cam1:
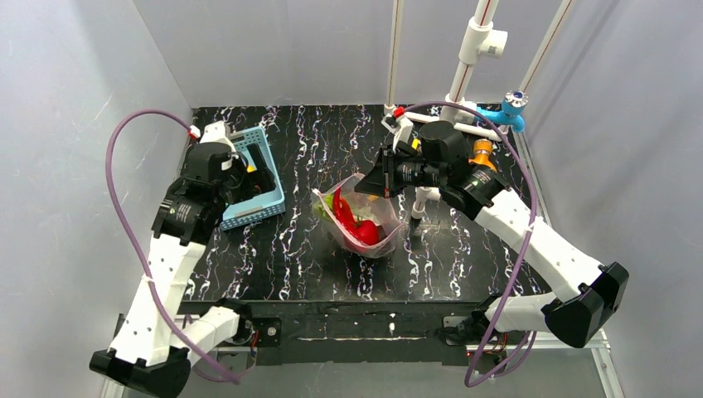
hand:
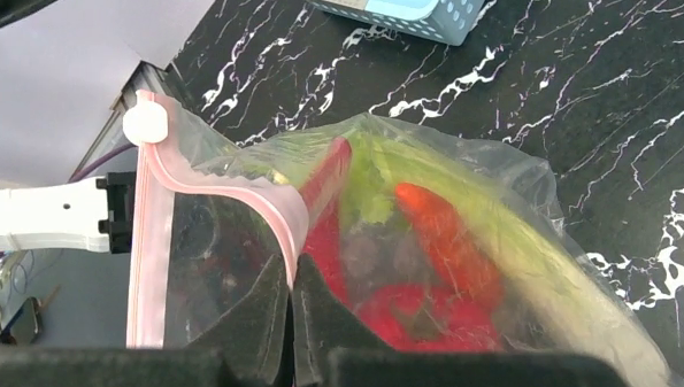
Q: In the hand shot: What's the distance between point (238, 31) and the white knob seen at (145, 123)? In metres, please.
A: 0.508
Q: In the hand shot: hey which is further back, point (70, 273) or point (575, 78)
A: point (70, 273)
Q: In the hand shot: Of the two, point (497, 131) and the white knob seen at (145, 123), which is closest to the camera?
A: white knob seen at (145, 123)
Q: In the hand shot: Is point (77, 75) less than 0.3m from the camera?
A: no
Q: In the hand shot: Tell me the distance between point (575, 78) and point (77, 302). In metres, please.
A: 0.716
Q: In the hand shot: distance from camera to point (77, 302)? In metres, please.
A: 0.726
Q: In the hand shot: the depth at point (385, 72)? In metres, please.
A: 0.512
